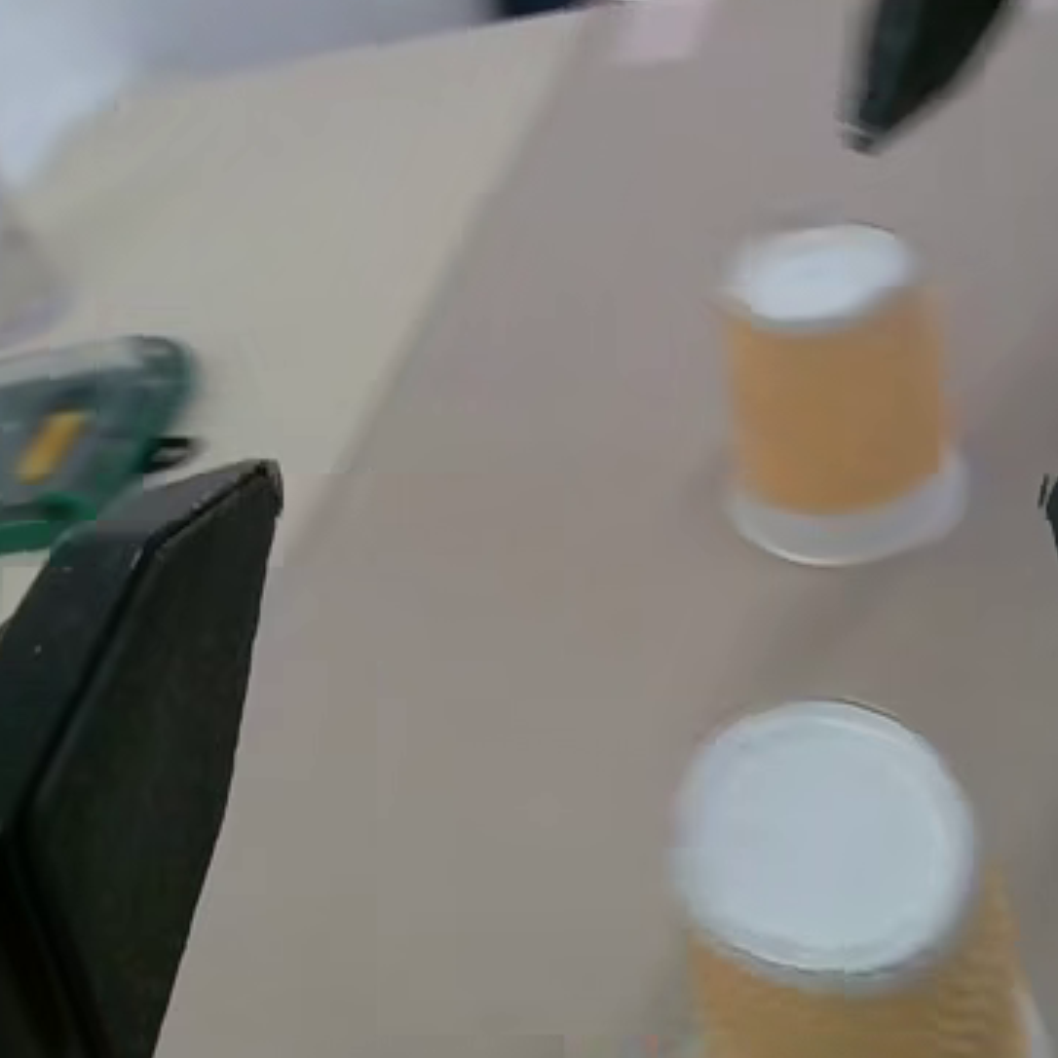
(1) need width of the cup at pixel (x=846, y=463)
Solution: 2.4 inches
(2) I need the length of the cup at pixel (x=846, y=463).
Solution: 4.1 inches
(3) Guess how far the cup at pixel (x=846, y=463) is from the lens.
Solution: 13.1 inches
